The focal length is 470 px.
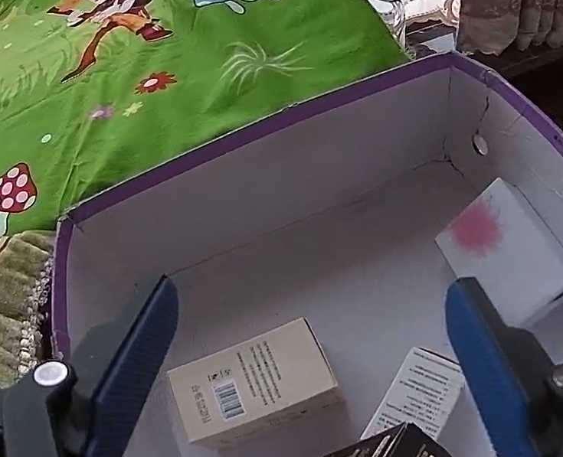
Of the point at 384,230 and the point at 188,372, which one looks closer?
the point at 188,372

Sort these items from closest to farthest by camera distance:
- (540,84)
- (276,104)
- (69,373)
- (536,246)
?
1. (69,373)
2. (536,246)
3. (276,104)
4. (540,84)

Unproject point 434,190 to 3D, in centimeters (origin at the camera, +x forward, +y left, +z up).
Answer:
(37.0, -12.5, 2.9)

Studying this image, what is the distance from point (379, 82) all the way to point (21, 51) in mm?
430

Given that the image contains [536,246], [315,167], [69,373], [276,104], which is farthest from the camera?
[315,167]

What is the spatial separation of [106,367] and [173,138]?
251 millimetres

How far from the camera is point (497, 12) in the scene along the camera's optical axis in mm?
890

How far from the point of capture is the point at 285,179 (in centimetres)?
34.1

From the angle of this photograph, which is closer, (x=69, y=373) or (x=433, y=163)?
(x=69, y=373)

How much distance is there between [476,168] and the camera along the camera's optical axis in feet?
1.14

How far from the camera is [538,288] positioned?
0.25 m

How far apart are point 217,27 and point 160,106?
82mm

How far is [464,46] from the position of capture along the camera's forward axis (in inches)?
38.87

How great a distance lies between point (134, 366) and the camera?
9.1cm

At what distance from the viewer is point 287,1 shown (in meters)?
0.36

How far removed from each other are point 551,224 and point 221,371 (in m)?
0.23

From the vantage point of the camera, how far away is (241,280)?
14.27 inches

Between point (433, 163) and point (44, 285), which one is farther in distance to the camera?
point (433, 163)

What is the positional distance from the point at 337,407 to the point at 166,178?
18.7 centimetres

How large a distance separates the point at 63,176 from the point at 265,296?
175 millimetres

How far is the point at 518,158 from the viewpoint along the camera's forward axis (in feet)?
0.95

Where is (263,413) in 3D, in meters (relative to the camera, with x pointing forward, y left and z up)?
(0.259, 0.011, -0.108)

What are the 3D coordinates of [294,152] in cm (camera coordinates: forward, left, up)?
(32.2, -0.9, 5.2)
